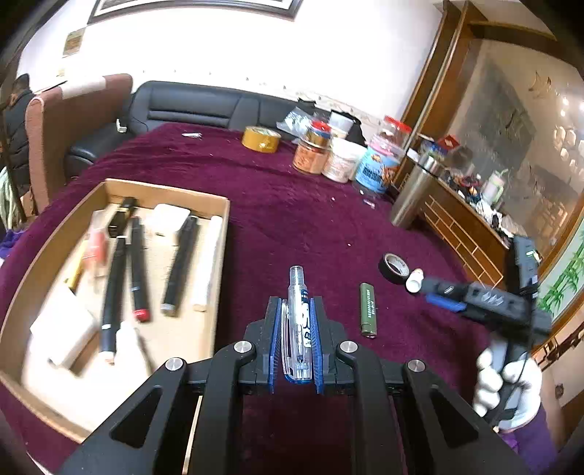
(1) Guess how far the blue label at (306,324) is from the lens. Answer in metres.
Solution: Close to 0.102 metres.
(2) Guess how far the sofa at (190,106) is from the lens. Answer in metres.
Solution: Close to 1.146 metres.
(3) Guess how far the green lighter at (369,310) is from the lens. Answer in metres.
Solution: Close to 0.256 metres.
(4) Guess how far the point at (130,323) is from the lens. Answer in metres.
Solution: Close to 0.152 metres.
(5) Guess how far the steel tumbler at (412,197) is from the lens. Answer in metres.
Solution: Close to 0.452 metres.
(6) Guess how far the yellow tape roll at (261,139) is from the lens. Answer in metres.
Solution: Close to 0.562 metres.
